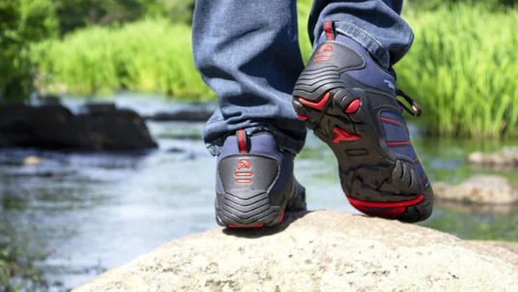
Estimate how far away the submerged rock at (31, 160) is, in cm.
677.3
